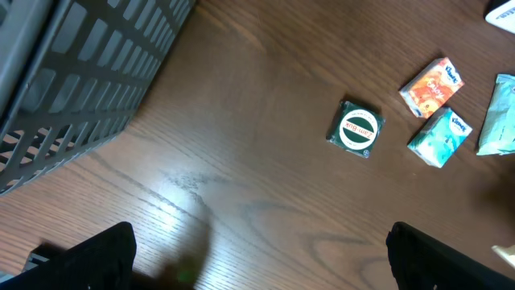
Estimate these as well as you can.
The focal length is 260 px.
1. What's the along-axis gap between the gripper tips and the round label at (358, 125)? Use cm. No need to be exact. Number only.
27
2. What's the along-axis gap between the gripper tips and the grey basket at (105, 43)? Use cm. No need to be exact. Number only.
11
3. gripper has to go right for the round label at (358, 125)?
yes
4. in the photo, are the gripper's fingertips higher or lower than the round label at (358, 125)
lower
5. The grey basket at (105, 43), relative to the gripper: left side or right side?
left
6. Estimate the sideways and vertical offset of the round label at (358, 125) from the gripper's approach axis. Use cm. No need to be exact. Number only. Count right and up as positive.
14, -6
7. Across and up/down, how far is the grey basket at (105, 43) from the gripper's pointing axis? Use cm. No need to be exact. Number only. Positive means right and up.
-10, 6
